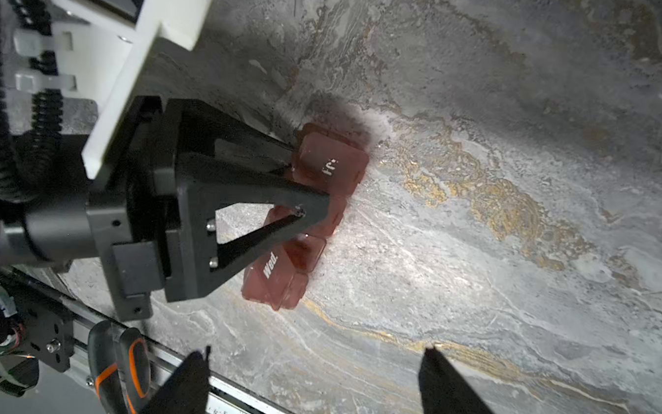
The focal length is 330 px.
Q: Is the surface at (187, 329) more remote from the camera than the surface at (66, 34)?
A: yep
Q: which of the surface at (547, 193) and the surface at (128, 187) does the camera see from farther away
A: the surface at (547, 193)
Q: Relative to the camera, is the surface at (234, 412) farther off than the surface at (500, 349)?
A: yep
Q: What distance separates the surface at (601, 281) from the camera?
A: 18.4 centimetres
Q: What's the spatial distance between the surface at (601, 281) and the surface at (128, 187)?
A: 23.1 centimetres
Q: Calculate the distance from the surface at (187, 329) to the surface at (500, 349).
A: 24.0 centimetres
